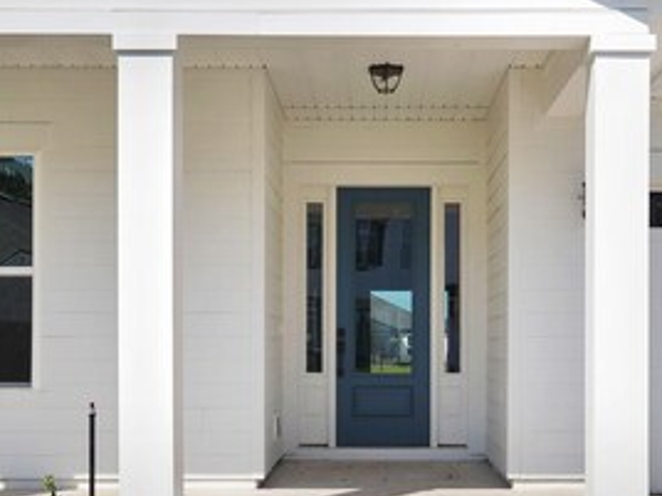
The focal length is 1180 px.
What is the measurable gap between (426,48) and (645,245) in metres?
1.90

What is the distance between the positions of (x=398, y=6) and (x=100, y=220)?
12.2 ft

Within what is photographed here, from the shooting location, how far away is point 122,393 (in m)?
7.20

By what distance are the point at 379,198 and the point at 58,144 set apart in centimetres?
324

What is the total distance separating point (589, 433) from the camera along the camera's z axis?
715 centimetres

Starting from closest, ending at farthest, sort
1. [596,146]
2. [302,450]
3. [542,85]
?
[596,146], [542,85], [302,450]

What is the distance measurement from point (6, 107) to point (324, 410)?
4119 mm

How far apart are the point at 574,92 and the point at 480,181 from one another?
2998mm

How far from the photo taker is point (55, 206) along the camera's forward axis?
32.7ft

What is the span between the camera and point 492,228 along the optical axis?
11.0 metres

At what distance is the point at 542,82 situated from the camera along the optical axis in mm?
9585

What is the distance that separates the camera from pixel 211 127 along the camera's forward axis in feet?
32.7

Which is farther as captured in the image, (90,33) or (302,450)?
(302,450)

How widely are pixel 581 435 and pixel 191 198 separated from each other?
3.76 m

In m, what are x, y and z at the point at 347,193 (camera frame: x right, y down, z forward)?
(0.16, -0.53, 11.75)

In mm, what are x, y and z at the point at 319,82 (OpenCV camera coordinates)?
(-87, -1395, 10215)

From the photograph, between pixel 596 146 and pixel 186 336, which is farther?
pixel 186 336

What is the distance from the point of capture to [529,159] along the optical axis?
981 cm

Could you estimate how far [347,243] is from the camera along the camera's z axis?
11719 millimetres

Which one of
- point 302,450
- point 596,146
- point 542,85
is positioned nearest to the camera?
point 596,146

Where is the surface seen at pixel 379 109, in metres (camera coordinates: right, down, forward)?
(0.46, -1.29, 11.25)

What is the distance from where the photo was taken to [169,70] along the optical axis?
7326mm
